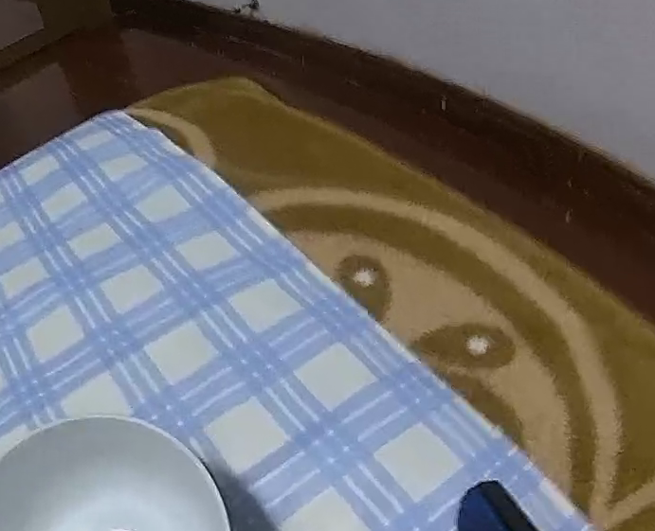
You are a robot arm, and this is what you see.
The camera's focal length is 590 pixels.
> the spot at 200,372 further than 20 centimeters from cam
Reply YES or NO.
YES.
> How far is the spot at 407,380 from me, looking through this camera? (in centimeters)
Approx. 27.0 centimeters.
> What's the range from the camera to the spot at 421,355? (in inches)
Approx. 11.4 inches.
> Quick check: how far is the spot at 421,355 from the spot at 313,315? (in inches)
Approx. 2.3 inches.
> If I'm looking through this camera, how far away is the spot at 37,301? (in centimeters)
Approx. 30.9 centimeters.
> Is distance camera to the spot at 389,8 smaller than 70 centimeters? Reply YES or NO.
NO.
